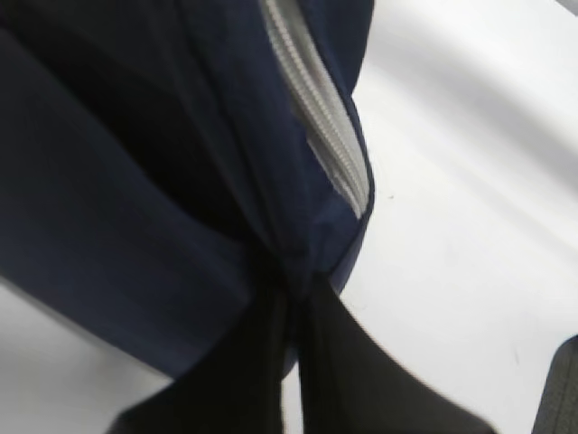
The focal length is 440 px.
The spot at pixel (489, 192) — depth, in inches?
The spot at pixel (489, 192) sits about 14 inches away.
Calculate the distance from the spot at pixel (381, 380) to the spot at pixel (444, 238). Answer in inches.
I'd say 10 inches.
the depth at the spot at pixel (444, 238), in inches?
The spot at pixel (444, 238) sits about 12 inches away.
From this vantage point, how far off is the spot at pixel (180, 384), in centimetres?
That's 7 centimetres.
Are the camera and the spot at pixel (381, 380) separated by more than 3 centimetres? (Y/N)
Y
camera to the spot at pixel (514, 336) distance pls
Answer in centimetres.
I'd say 29 centimetres.
